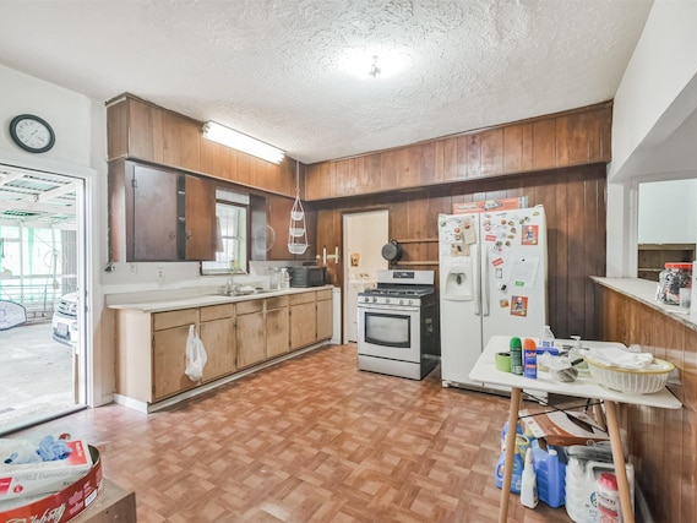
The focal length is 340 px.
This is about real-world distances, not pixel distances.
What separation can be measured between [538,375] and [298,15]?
7.17 ft

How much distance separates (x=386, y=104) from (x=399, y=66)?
590 mm

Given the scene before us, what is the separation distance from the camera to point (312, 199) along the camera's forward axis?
15.7 ft

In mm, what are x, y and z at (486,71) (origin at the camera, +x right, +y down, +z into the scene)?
(989, -1366, 2534)

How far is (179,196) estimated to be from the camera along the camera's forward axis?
3275 mm

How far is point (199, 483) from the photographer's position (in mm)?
1889

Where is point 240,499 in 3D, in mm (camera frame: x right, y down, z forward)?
(-568, 1245, 1778)

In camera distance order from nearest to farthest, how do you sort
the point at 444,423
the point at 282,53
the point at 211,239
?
the point at 282,53 < the point at 444,423 < the point at 211,239

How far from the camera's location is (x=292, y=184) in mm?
4662

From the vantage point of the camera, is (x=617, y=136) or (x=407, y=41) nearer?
(x=407, y=41)

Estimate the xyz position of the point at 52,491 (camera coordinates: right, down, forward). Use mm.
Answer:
(-613, 475, 681)

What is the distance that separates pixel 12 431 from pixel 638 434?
4.03 m

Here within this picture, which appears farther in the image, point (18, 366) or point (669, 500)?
point (18, 366)

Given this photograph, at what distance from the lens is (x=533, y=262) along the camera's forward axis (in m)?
3.05

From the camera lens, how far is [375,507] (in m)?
1.74

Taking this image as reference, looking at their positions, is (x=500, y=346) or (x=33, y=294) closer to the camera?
(x=500, y=346)

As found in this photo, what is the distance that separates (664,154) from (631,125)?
2.17 ft

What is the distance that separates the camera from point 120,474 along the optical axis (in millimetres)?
1943

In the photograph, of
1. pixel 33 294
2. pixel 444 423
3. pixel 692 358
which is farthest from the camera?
pixel 33 294

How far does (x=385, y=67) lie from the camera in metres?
2.44

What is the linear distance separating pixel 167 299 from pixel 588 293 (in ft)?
13.7

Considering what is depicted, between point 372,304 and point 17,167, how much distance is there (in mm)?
3310

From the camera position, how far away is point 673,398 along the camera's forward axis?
4.36ft
